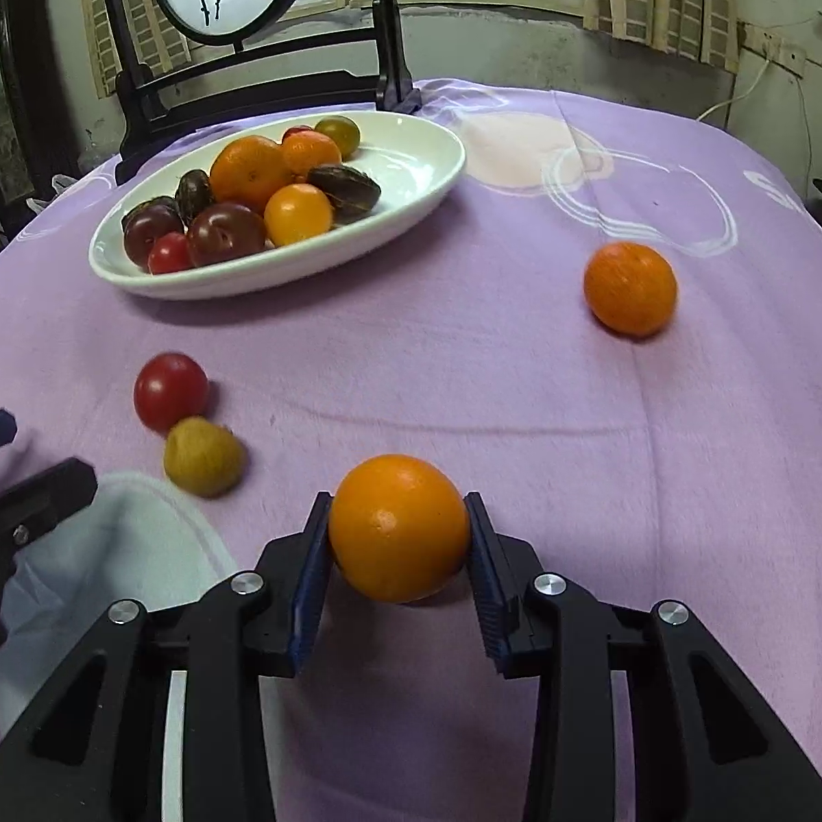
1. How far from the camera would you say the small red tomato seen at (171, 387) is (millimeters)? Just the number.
138
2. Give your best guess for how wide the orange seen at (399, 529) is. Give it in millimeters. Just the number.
34
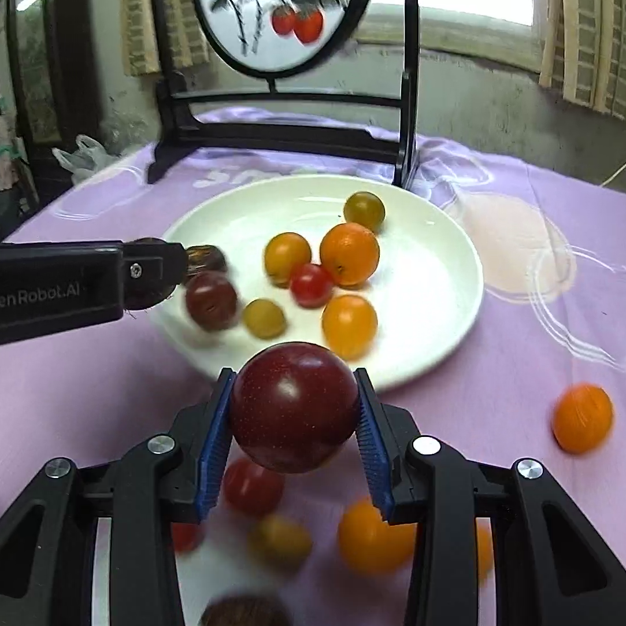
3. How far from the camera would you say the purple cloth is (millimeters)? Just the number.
241
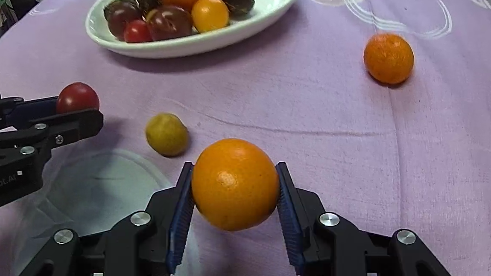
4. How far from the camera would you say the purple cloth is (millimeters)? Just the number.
139
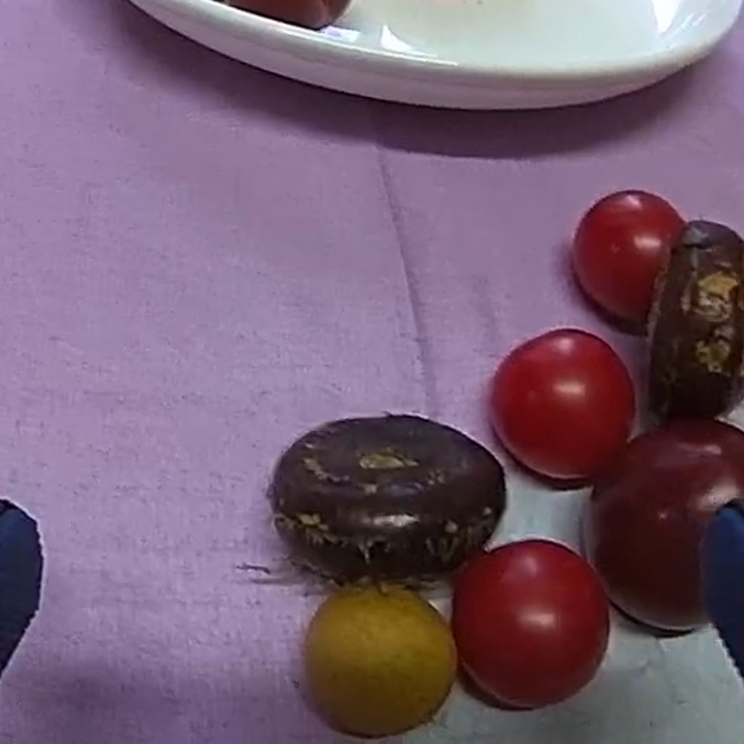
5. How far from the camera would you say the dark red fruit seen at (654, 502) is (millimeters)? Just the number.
143
